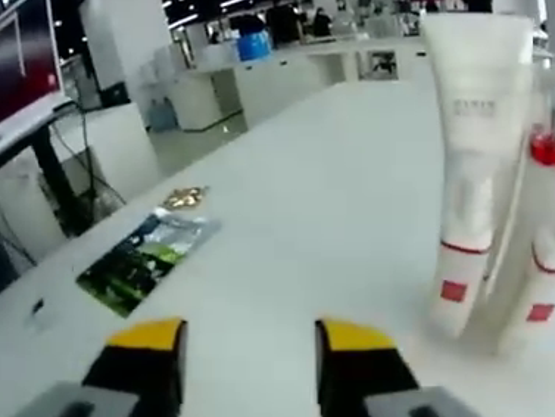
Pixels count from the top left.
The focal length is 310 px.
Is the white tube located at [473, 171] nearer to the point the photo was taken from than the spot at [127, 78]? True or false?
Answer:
true
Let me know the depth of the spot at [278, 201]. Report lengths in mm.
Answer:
I'd estimate 373 mm.
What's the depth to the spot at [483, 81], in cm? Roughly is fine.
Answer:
Roughly 12 cm.
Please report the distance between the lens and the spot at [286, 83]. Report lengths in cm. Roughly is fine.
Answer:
Estimated at 265 cm.
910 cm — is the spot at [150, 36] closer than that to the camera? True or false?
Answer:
true
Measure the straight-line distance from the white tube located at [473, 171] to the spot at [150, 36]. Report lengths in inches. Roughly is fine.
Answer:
Somewhere around 190 in.
